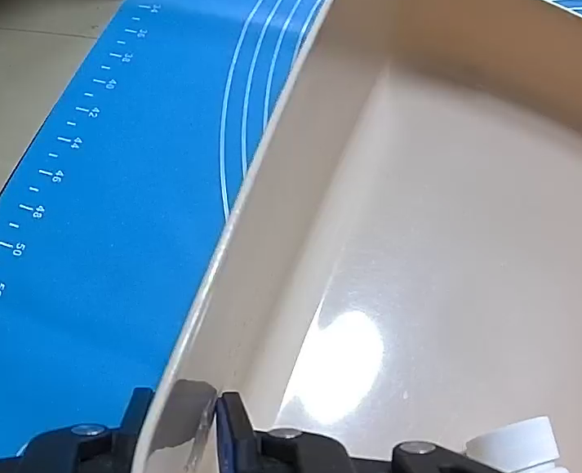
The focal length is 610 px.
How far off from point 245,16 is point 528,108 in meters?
0.159

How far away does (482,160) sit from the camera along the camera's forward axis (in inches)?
11.11

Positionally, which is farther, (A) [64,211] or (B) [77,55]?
(B) [77,55]

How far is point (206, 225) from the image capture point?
0.826 ft

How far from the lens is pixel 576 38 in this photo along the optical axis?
0.269 m

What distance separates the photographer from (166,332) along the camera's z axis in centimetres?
22.7

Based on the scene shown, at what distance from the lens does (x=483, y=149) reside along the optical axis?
28.6 cm

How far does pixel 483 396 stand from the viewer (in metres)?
0.225

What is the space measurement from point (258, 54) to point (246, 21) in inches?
1.06

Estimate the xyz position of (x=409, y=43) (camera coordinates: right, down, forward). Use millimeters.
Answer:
(61, -95, 290)

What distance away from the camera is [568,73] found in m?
0.283

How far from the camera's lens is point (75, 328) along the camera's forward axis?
22.3 centimetres

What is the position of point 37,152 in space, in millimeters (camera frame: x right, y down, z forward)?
(-115, -40, 260)

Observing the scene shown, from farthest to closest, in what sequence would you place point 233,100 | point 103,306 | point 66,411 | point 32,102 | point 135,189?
point 32,102, point 233,100, point 135,189, point 103,306, point 66,411

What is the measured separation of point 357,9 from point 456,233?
0.374 ft

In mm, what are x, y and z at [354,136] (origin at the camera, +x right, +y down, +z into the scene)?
(29, -44, 267)

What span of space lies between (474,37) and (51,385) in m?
0.253

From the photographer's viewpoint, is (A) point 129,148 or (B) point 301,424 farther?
(A) point 129,148

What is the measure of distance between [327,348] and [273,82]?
0.456 ft

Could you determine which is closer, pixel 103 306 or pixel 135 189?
pixel 103 306

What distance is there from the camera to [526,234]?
265mm

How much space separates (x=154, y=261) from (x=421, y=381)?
0.116 m

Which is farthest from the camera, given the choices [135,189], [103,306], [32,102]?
[32,102]
